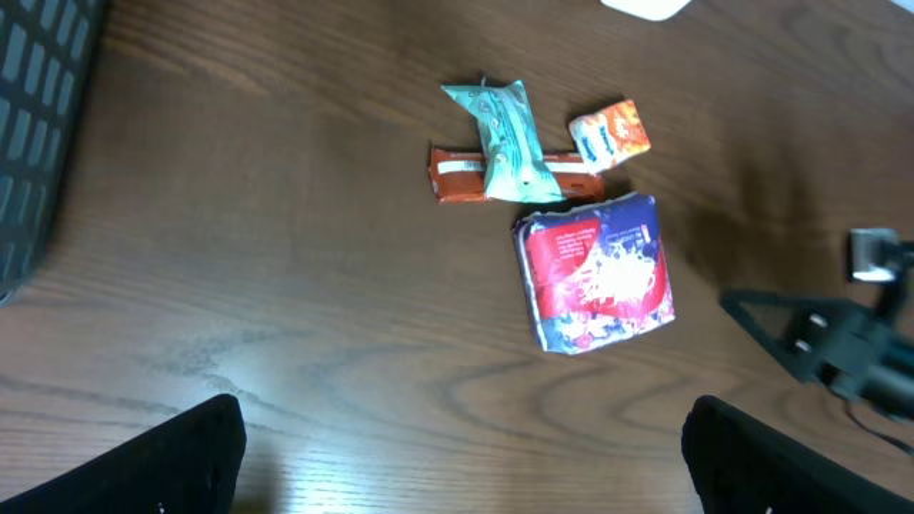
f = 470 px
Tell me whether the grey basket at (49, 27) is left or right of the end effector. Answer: Confirmed: left.
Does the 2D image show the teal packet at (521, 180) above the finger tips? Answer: Yes.
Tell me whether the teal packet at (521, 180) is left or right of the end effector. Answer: Confirmed: right.
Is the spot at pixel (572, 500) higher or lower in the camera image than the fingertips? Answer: The spot at pixel (572, 500) is lower in the camera image.
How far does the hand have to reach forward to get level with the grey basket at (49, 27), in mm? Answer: Close to 216 millimetres.
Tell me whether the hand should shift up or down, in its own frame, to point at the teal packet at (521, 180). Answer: It's down.
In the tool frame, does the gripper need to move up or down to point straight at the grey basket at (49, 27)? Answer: It's up.
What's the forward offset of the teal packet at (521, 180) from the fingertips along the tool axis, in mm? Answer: That'd be 297 millimetres.
